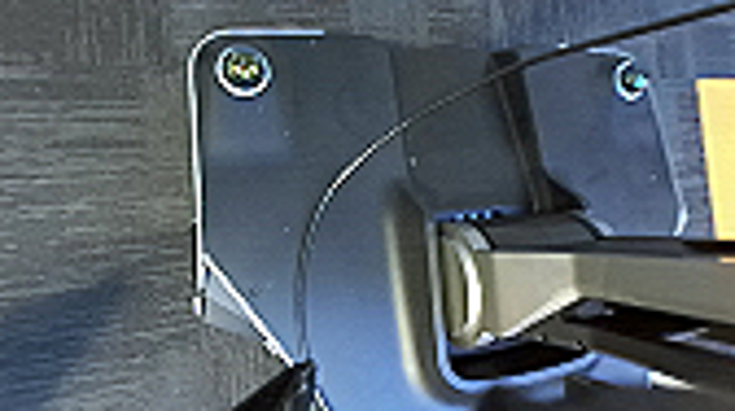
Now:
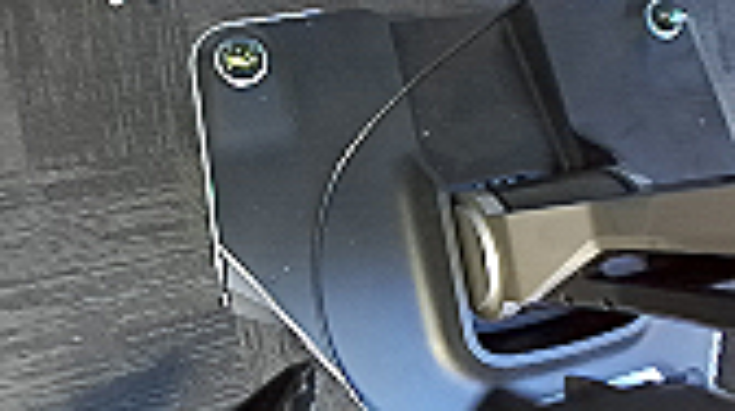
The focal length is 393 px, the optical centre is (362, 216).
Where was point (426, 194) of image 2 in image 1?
[413, 222]
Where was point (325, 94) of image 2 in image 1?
[323, 113]
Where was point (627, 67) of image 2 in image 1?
[596, 122]
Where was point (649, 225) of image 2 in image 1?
[625, 280]
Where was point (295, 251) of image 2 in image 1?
[280, 267]
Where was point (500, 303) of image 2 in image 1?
[478, 334]
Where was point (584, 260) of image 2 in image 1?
[562, 304]
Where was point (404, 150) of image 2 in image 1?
[394, 178]
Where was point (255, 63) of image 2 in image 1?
[257, 75]
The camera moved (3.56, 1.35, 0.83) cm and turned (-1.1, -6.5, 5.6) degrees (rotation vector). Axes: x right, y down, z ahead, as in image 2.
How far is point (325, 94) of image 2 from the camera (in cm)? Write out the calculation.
Match in image 1: (323, 113)
Lens distortion: small
Without the rotation = (323, 113) rotated by (1.1, 6.5, -5.6) degrees = (357, 108)
Shift in x = 357 − 325 = 32 px
Pixels from centre = 357 − 362 = -5 px
Depth = (focal length × move right − pixels from centre × move ahead) / shift = (393 × 3.56 − (-5) × 0.83) / 32 = (1399.08 − (-4.15)) / 32 = 1403.23 / 32 = 43.9 cm
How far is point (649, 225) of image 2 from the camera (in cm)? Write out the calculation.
Match in image 1: (625, 280)
Lens distortion: small
Without the rotation = (625, 280) rotated by (1.1, 6.5, -5.6) degrees = (700, 247)
Shift in x = 700 − 649 = 51 px
Pixels from centre = 700 − 362 = 338 px
Depth = (focal length × move right − pixels from centre × move ahead) / shift = (393 × 3.56 − 338 × 0.83) / 51 = (1399.08 − 280.54) / 51 = 1118.54 / 51 = 21.9 cm
